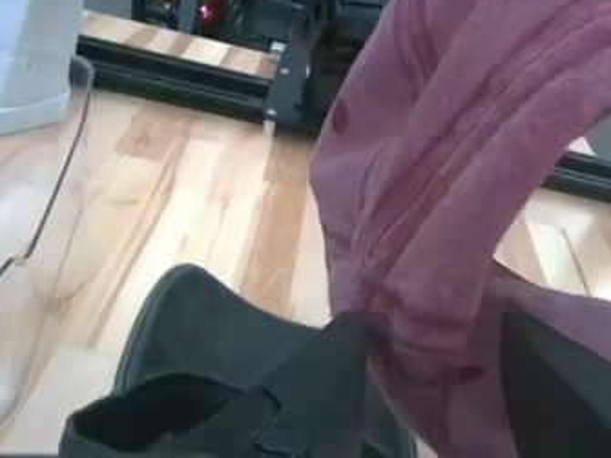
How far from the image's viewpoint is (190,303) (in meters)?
0.35

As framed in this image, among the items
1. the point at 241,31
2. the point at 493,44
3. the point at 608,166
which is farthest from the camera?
the point at 241,31

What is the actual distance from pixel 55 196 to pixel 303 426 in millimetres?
461

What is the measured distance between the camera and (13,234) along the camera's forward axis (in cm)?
44.2

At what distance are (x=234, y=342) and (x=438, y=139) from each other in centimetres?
28.6

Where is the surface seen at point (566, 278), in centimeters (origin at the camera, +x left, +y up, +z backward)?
(-23.8, -4.5, -51.3)

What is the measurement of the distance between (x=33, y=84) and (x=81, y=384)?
28.3 centimetres

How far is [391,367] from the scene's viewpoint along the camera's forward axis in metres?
0.11

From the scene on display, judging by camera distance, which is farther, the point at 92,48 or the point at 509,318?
the point at 92,48

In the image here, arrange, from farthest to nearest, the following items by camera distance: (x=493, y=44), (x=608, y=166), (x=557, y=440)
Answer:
1. (x=608, y=166)
2. (x=493, y=44)
3. (x=557, y=440)

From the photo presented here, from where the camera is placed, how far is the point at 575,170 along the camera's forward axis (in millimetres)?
655

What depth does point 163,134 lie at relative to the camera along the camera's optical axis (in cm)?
58.2

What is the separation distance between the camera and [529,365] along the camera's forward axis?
8.5cm

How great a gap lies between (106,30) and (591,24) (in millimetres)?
724

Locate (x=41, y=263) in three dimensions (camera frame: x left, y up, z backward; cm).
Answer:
(17.6, -2.4, -42.3)

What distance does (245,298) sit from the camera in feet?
1.41

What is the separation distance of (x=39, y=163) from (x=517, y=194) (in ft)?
1.60

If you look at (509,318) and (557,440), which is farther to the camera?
(509,318)

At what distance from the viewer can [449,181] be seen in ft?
0.34

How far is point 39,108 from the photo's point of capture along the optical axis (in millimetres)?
538

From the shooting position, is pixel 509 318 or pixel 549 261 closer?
pixel 509 318

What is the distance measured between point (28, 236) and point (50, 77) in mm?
159

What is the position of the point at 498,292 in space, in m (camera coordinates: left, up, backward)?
(-0.037, -0.012, -0.108)
